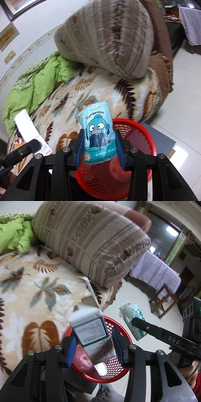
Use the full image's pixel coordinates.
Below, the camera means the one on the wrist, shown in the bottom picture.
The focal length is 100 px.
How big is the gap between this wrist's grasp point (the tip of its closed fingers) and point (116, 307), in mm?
1022

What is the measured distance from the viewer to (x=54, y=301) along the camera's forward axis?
0.901 feet

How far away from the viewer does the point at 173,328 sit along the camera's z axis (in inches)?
55.75

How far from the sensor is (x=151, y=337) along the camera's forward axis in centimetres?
100.0

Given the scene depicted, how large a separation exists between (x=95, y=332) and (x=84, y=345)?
2.1cm

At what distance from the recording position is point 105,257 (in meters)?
0.338

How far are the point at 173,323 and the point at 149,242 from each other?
75.73 inches

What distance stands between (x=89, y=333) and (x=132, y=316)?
0.116 metres

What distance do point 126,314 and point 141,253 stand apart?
279mm

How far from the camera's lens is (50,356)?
0.058 meters

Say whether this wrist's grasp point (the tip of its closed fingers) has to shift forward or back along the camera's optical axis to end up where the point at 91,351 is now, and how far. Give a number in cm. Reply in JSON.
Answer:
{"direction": "back", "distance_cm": 2.8}

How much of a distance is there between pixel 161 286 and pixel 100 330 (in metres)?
1.933

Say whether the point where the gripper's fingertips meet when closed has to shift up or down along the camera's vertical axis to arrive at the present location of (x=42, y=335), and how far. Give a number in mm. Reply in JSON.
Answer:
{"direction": "down", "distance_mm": 44}

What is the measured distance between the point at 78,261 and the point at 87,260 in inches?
2.51

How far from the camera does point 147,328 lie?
0.152 meters

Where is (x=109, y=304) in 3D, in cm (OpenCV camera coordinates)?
(6.3, 1.7, 64.6)

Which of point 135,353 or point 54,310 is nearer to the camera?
point 135,353

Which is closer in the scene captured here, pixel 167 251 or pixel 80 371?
pixel 80 371

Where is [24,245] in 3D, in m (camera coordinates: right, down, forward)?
(-0.462, -0.358, 0.366)

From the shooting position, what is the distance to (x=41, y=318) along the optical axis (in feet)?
0.707

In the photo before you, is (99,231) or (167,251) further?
(167,251)

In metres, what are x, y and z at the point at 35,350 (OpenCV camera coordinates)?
(-0.149, 0.114, 0.160)

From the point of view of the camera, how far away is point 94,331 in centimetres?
9.3

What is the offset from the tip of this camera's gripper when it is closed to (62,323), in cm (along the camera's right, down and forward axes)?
(-9.8, 2.3, 11.6)

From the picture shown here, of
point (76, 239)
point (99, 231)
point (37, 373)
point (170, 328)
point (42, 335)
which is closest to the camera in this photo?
point (37, 373)

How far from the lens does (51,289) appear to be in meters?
0.302

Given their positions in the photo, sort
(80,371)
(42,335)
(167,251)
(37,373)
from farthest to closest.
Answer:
(167,251), (42,335), (80,371), (37,373)
